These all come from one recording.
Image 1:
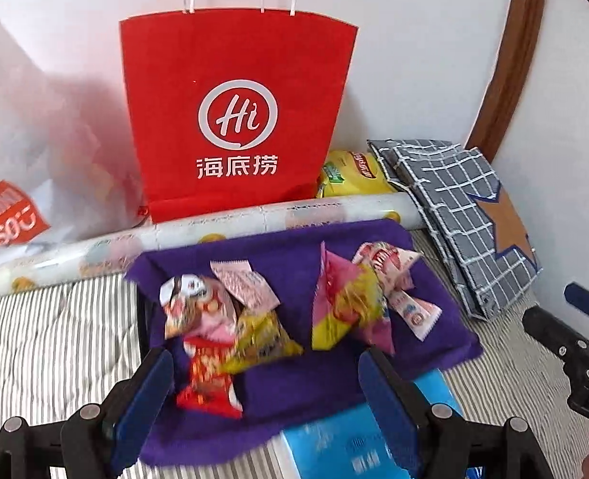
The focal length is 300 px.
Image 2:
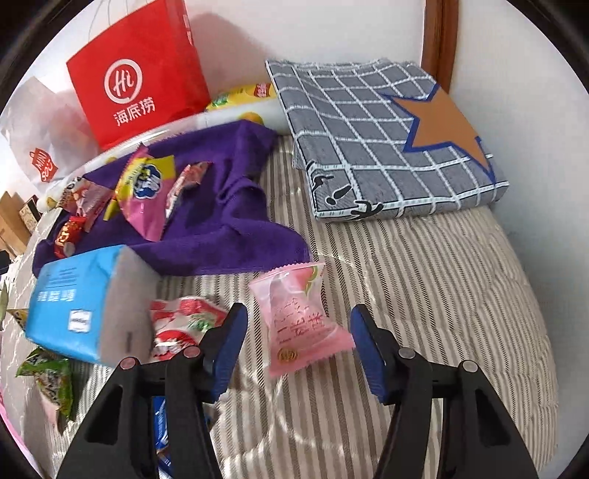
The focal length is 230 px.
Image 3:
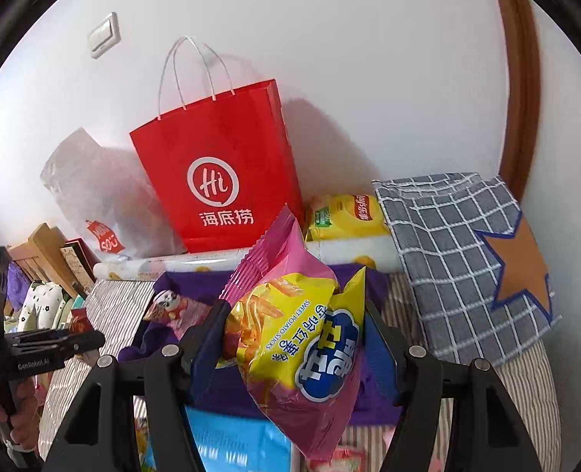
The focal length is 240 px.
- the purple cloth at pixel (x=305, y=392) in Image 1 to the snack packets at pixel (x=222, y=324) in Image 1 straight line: 0.100 m
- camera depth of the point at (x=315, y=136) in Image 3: 0.385 m
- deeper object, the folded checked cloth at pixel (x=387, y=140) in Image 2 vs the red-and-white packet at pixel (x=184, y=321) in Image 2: the folded checked cloth
